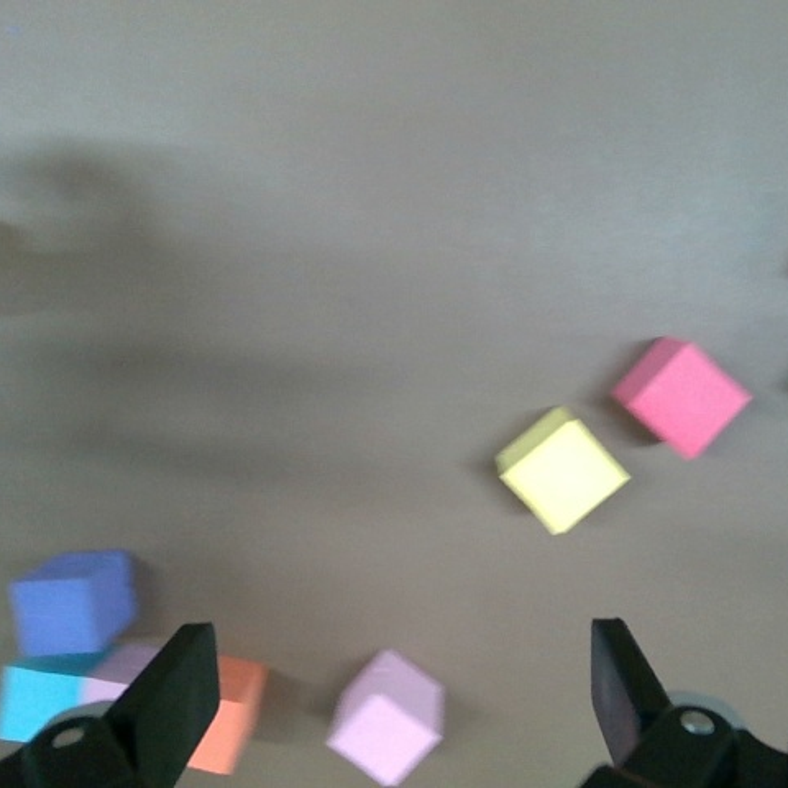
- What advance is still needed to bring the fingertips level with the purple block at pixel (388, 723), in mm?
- 290 millimeters
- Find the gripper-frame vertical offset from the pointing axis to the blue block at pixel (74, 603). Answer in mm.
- 133 millimeters down
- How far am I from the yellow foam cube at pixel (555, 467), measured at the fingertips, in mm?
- 296 millimeters
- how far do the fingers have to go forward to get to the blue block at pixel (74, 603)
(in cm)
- 30.4 centimeters
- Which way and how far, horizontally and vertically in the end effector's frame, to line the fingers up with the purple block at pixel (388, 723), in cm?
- 3.2 centimeters left / 22.2 centimeters down
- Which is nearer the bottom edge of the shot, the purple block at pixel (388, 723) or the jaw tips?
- the purple block at pixel (388, 723)
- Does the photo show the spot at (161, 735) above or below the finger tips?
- below
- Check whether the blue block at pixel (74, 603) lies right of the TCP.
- no
